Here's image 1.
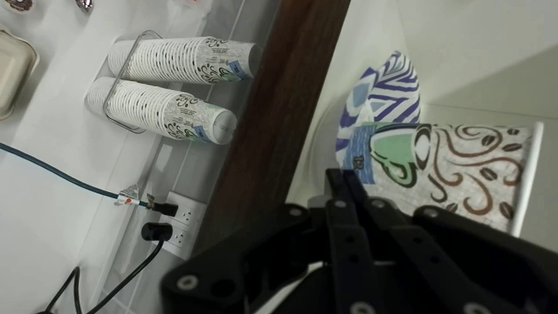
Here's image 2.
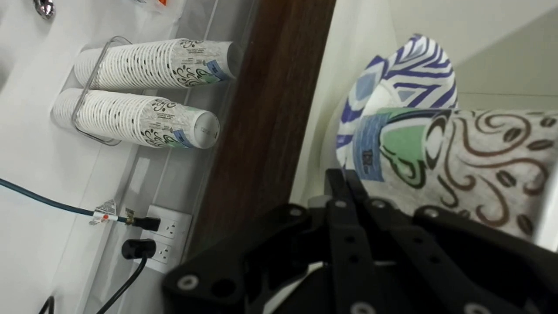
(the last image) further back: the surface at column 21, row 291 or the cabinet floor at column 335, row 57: The surface at column 21, row 291
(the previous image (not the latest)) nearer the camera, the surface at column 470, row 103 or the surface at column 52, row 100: The surface at column 470, row 103
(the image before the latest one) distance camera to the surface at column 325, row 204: 5.0 inches
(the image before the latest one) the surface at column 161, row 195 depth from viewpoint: 28.1 inches
